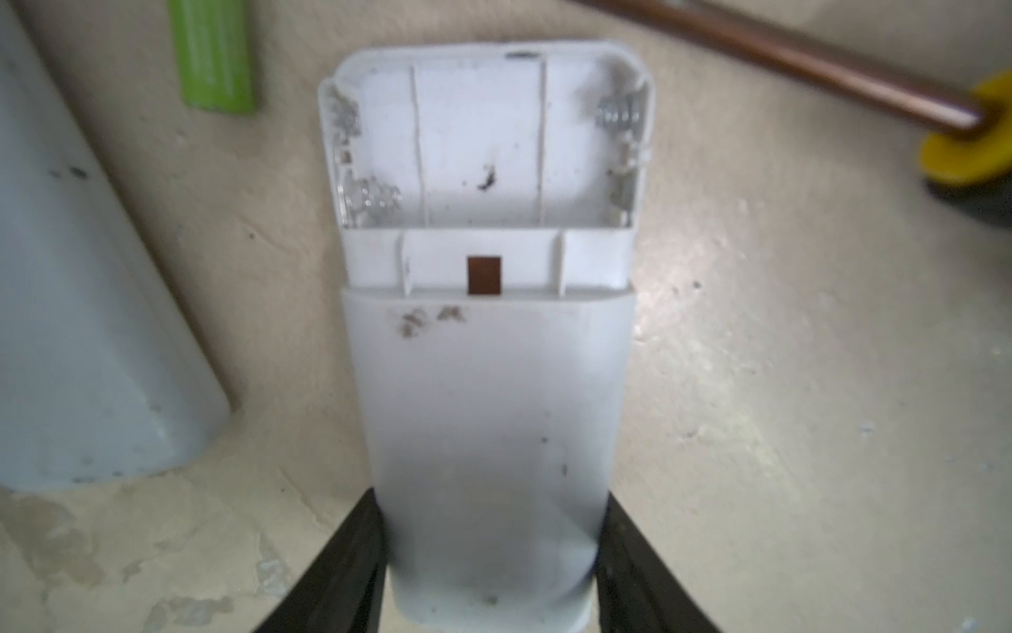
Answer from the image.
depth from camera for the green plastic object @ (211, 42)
~2.2 in
